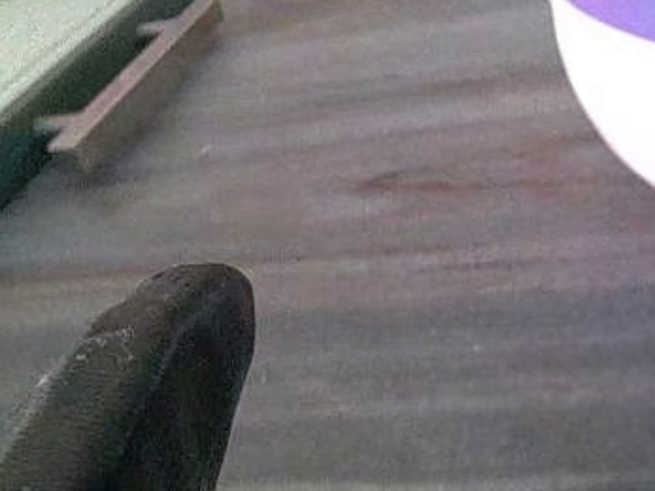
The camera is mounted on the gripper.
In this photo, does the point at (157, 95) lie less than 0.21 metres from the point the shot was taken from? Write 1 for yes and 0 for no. 0
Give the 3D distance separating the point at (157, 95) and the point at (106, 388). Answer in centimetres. 26.0 centimetres
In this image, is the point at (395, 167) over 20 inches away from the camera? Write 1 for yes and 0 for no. 0
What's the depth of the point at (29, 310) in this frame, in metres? 0.222 metres
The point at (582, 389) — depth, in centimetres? 15.5 centimetres
